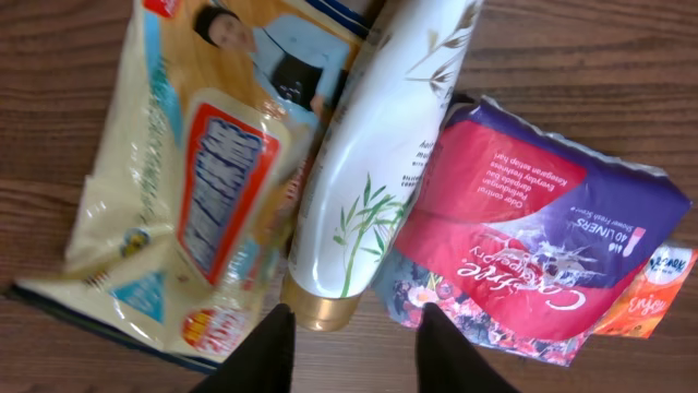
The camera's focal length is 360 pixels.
(1) Distance, please: fingertips to the orange-and-white packet at column 630, row 320.
Solution: Roughly 24.2 cm.
